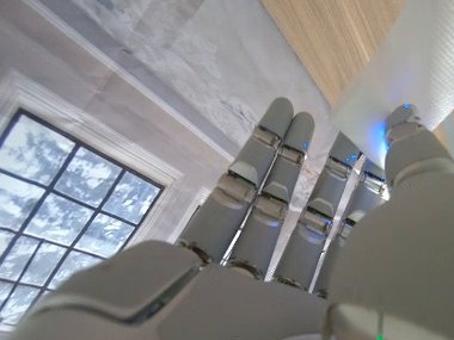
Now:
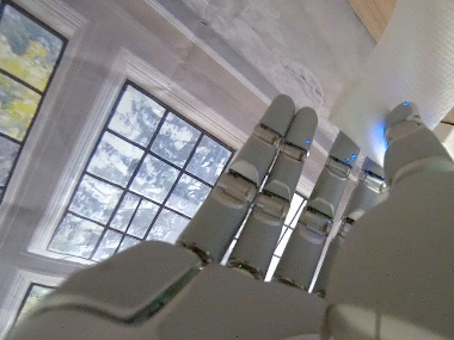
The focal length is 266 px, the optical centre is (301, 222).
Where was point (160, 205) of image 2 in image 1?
[68, 248]
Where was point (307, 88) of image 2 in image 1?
[246, 124]
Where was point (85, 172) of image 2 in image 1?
out of view
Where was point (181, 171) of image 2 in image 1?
[95, 210]
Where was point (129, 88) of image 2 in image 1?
[23, 119]
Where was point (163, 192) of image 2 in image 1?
[71, 234]
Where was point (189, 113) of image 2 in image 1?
[107, 149]
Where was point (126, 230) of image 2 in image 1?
[18, 279]
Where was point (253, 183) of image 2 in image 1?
on the gripper
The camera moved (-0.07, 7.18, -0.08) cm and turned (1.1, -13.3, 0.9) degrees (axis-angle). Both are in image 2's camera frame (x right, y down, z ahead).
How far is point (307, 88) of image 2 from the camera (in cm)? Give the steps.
Same point in image 1: (246, 124)
Lens distortion: small, but non-square pixels can throw off triangulation
Depth ≈ 47.0 cm
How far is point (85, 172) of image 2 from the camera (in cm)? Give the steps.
Same point in image 1: out of view, so can't triangulate
Depth ≈ 37.8 cm
